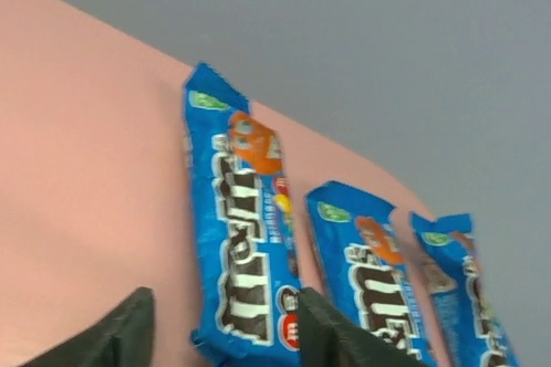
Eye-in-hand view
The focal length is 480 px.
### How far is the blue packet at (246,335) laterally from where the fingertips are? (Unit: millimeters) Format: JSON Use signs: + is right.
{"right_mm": 7}

